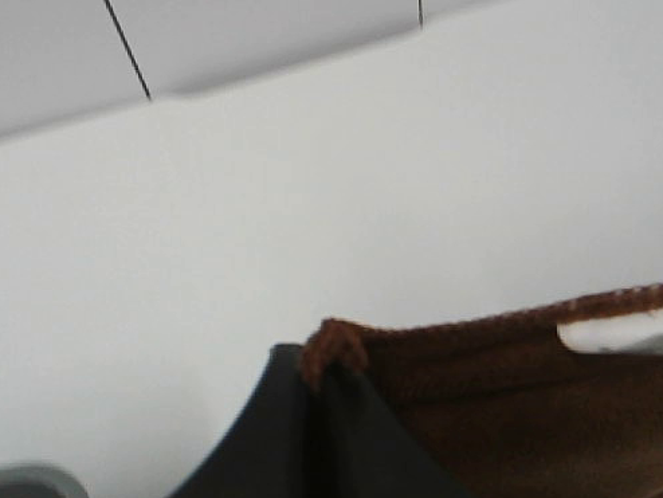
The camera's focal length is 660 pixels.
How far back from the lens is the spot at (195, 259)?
0.701 m
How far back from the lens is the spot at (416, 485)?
0.076 m
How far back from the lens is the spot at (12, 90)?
0.834 m
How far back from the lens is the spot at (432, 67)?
0.877 m
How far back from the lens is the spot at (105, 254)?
0.723 m
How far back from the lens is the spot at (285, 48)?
0.915 m
